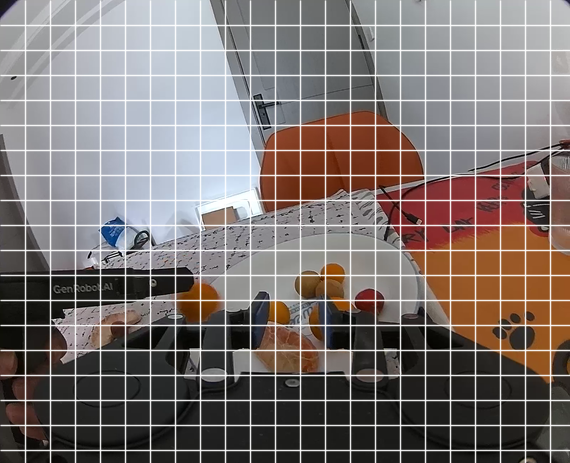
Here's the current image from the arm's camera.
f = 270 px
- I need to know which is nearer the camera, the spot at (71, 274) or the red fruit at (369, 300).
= spot at (71, 274)
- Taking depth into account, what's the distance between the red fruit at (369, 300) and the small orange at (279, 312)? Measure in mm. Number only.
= 78
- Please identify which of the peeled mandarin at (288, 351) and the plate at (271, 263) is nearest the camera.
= peeled mandarin
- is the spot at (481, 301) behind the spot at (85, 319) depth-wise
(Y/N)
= N
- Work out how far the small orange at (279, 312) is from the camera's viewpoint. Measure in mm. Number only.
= 225
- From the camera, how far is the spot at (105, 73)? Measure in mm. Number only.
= 1344
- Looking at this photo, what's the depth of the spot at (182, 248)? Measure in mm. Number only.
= 508
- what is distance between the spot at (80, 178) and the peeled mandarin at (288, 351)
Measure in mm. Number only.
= 2407
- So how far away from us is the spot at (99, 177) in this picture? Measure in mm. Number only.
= 1694
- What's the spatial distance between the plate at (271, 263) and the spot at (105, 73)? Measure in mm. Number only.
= 2138
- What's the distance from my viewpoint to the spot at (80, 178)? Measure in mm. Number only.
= 1682
